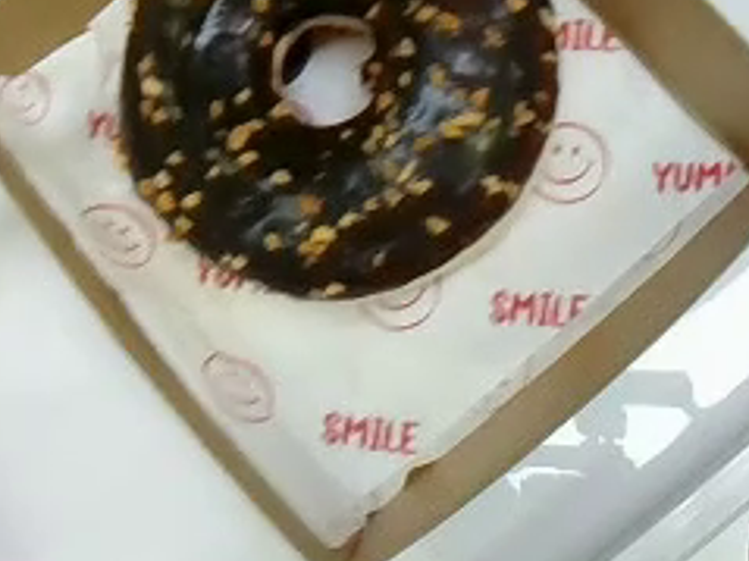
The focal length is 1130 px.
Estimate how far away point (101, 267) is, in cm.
23.1
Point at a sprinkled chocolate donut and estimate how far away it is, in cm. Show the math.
Pixel: (349, 208)
Opposite edges: (123, 79), (556, 79)
Size in pixels = 556 − 123 = 433 px
Real size ≈ 8.8 cm
Depth = focal length × real size / size in pixels = 1130 × 8.8 / 433 = 23.0 cm
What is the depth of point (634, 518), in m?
0.217
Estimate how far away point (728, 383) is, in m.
0.221
